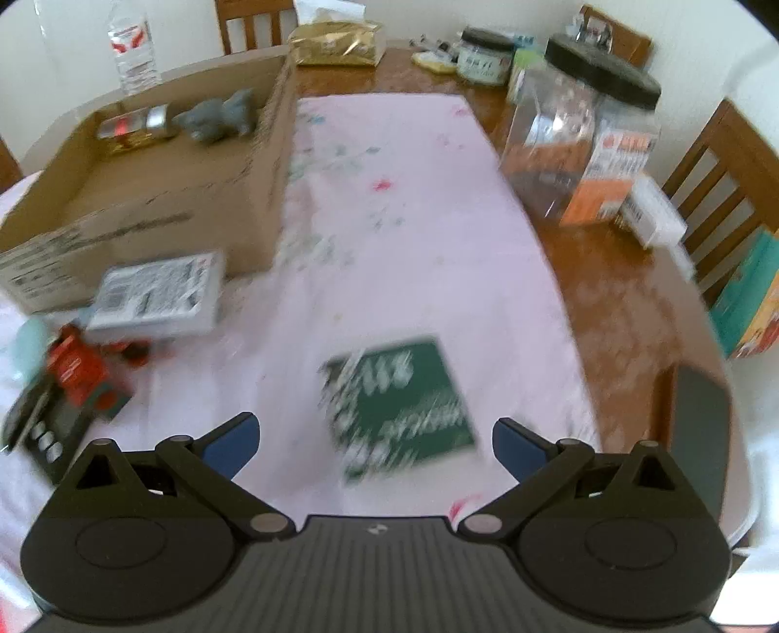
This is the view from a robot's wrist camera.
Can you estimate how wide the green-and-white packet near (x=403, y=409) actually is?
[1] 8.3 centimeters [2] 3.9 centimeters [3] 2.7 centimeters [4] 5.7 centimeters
[4]
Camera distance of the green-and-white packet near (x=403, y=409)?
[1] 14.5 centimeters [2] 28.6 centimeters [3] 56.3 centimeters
[1]
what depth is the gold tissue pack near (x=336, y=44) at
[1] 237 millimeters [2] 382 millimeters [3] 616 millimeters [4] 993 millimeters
[2]
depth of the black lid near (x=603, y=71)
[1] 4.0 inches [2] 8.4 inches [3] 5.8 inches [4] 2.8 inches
[3]
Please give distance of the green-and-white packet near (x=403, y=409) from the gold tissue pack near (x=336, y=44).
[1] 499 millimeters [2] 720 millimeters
[1]
